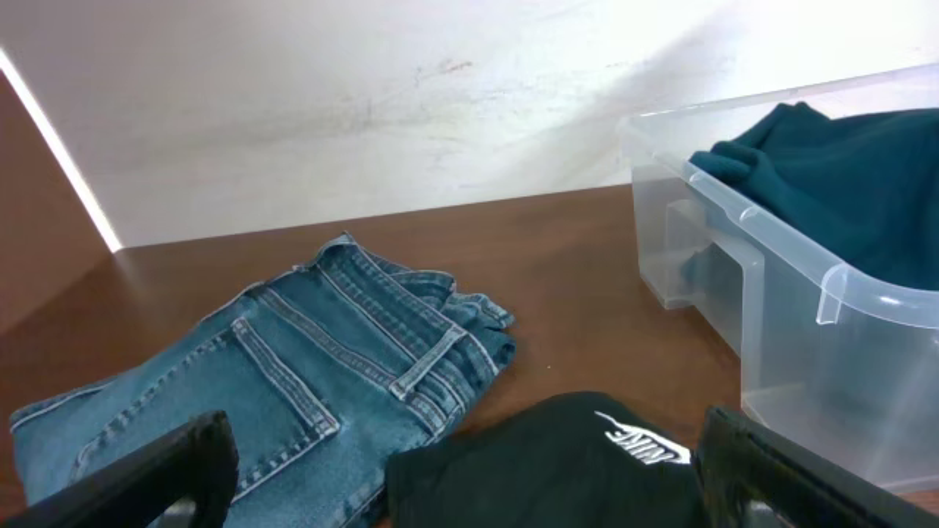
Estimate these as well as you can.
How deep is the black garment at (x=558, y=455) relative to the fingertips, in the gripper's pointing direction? 3.8 inches
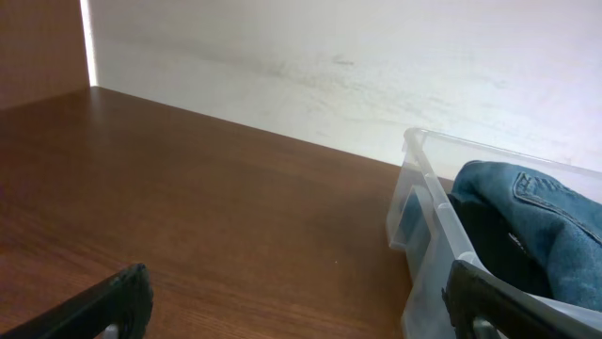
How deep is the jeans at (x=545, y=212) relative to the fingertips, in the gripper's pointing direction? 5.0 inches
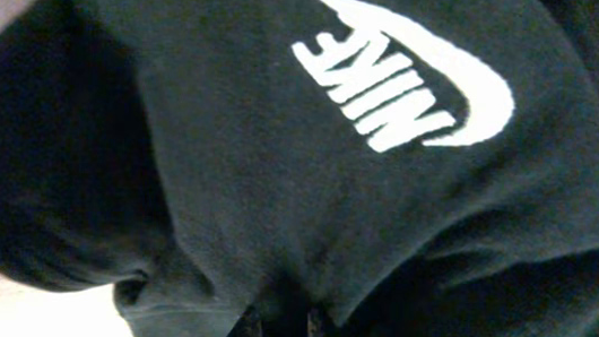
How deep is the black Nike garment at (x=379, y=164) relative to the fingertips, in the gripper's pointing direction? 0.9 inches
